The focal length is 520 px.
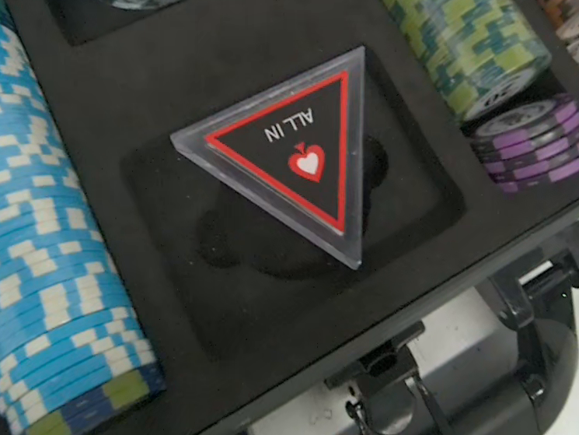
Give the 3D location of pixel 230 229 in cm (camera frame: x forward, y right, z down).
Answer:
(16.5, -1.8, 0.3)

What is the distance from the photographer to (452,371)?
196 millimetres

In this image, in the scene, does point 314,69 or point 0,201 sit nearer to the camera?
point 0,201

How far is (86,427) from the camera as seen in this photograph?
135mm

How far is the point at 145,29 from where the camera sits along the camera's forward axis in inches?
6.88

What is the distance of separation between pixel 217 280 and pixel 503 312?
0.090 metres

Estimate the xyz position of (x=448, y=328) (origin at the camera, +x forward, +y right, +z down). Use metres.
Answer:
(0.202, 0.062, 0.040)

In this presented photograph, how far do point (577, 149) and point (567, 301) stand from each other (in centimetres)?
4.8

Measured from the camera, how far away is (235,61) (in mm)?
174

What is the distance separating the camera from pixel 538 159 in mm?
155

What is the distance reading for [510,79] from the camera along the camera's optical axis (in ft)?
0.535

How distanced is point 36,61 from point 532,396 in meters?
0.194

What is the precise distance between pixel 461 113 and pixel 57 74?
131mm

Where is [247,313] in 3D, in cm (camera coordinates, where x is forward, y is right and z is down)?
(15.9, -1.2, 2.7)

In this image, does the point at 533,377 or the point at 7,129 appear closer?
the point at 7,129

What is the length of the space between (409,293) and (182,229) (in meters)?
0.071

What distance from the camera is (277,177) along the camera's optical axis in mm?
165

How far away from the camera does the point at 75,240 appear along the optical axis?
14.7cm

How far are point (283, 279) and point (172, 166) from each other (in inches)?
1.90

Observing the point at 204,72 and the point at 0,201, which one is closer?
the point at 0,201

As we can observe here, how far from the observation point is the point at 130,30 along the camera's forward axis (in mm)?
174
